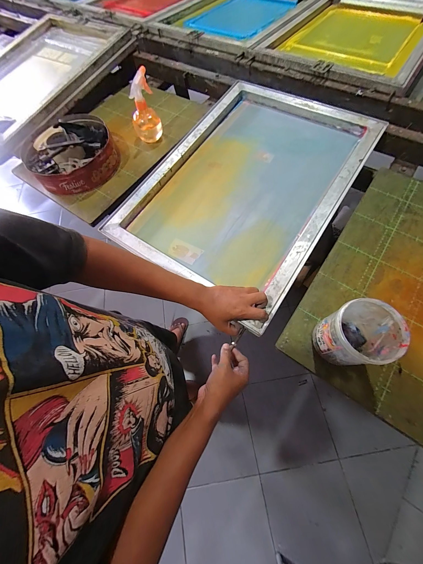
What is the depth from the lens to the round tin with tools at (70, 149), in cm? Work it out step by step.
Opposite edges: (33, 176), (109, 132)
Physical span across the line of sight ≈ 26.5 cm
Apparent span = √((109 - 33)² + (176 - 132)²) = 88 px
Focal length ≈ 220 px
Depth = focal length · physical span / apparent span = 220 · 26.5 / 88 = 66.2 cm
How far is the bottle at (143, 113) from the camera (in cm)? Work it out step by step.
Opposite edges: (137, 71), (158, 141)
Physical span across the line of sight ≈ 22.4 cm
Apparent span = √((158 - 137)² + (141 - 71)²) = 73 px
Depth = focal length · physical span / apparent span = 220 · 22.4 / 73 = 67.5 cm
